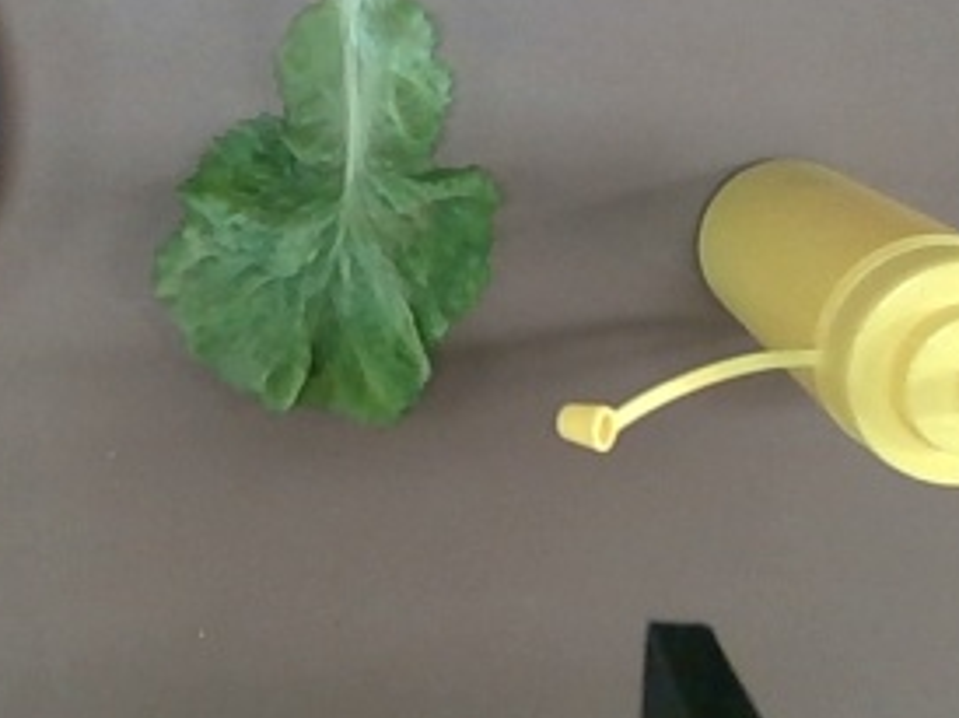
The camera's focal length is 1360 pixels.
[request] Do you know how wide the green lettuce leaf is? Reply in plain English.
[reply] Width-wise, the green lettuce leaf comes in at 11.0 centimetres.
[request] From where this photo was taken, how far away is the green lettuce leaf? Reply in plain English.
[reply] The distance between the lens and the green lettuce leaf is 49.1 centimetres.
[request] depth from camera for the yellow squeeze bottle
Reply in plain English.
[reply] The camera is separated from the yellow squeeze bottle by 34.3 centimetres.
